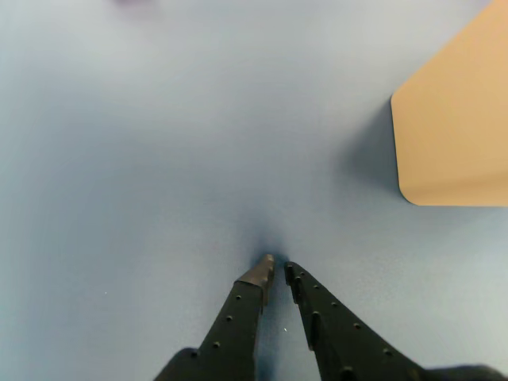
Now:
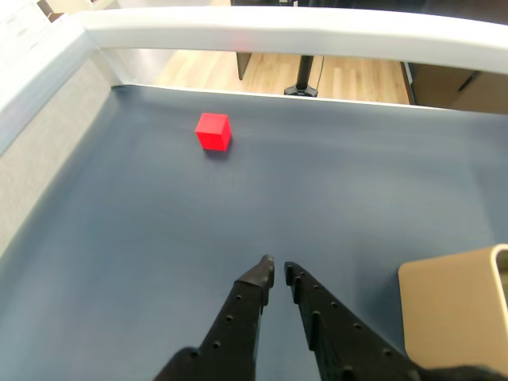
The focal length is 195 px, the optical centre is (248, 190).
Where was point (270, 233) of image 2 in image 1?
[211, 70]
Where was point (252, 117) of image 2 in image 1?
out of view
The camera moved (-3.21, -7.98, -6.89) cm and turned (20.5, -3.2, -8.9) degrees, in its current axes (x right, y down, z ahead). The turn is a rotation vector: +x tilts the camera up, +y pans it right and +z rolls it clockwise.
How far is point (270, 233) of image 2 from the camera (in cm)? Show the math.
Same point in image 1: (211, 70)
Lens distortion: small
With the camera's turn undone = (211, 70) rotated by (-20.5, 3.2, 8.9) degrees = (238, 149)
Disparity in y = 149 - 233 = -84 px
Pixels from centre = 149 - 190 = -41 px
Depth = (focal length × move down - pixels from centre × move ahead) / disparity = (195 × (-7.98) - (-41) × (-6.89)) / (-84) = (-1556.1 - 282.49) / (-84) = -1838.59 / (-84) = 21.9 cm
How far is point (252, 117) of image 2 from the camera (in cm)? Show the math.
Same point in image 1: out of view, so can't triangulate
Depth by eye ≈ 27.3 cm
